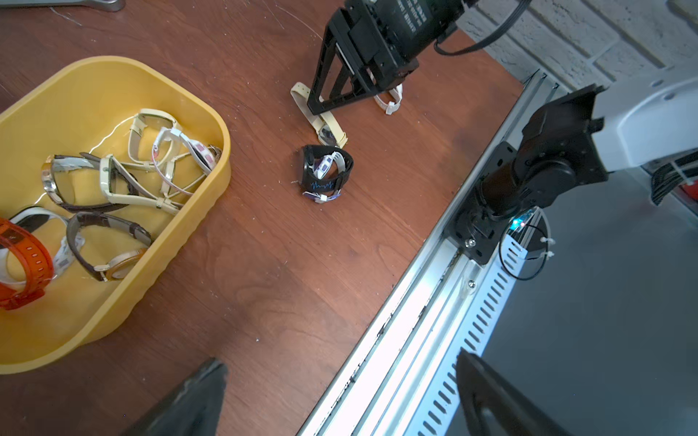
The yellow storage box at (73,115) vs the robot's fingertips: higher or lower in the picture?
higher
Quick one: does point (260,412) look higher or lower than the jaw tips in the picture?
lower
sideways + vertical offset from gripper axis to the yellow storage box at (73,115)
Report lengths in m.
left 0.267, up 0.067
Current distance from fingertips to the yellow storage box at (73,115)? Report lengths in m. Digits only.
0.338
